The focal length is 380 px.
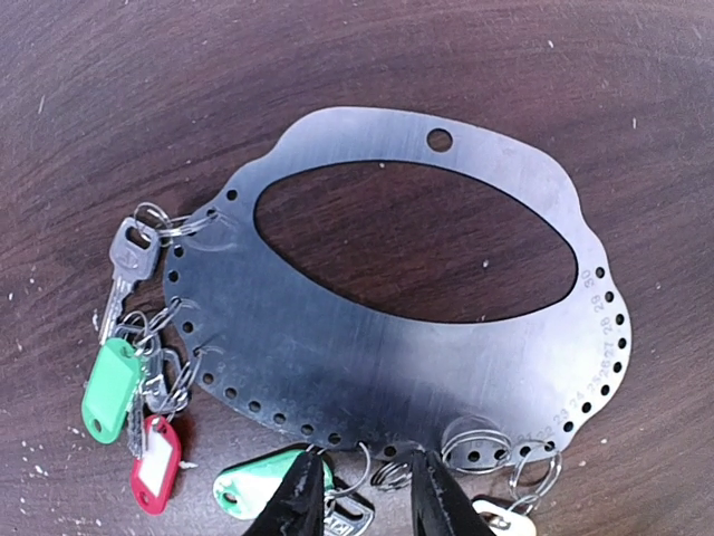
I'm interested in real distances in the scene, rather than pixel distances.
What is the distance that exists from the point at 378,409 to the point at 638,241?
0.12 meters

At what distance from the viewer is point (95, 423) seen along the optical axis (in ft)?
0.40

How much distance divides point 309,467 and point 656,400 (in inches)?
5.32

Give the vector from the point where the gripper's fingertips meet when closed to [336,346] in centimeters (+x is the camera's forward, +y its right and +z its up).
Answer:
(2.9, -1.0, 2.8)

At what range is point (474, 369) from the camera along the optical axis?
0.388 feet

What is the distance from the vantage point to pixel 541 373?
11.7 centimetres

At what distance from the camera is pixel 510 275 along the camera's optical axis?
121 mm

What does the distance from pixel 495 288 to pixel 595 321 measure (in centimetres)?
4.1

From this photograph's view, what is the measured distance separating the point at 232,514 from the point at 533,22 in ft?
0.76

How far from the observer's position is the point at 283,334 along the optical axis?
0.402ft

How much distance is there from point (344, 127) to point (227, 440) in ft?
0.39

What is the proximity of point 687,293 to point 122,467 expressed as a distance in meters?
0.25

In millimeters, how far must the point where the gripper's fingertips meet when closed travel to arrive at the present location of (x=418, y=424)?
31

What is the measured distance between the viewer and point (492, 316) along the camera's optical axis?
0.396 feet

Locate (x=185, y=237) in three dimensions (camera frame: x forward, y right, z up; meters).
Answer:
(0.126, -0.063, 0.010)

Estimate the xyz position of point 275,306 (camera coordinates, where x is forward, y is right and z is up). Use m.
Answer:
(0.123, -0.029, -0.014)

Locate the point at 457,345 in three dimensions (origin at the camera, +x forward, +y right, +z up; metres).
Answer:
(0.120, 0.032, -0.026)

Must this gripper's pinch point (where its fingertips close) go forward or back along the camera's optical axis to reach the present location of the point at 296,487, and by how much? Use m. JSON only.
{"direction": "back", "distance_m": 0.019}

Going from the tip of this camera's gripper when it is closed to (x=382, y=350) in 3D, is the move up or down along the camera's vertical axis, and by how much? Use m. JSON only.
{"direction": "up", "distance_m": 0.027}

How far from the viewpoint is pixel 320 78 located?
129 mm

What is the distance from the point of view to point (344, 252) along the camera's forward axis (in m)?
0.12

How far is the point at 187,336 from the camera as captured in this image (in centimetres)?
12.3
